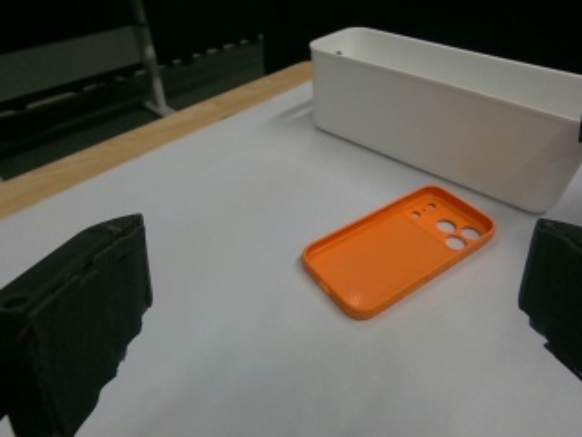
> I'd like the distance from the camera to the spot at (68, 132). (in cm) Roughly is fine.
about 178 centimeters
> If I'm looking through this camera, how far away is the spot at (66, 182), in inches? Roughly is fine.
about 17 inches
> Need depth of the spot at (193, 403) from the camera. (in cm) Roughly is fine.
about 22 centimeters
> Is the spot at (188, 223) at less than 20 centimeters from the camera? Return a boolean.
false
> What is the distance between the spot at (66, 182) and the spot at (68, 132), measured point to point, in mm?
about 1589 millimeters
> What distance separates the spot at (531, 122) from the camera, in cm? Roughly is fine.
about 30 centimeters
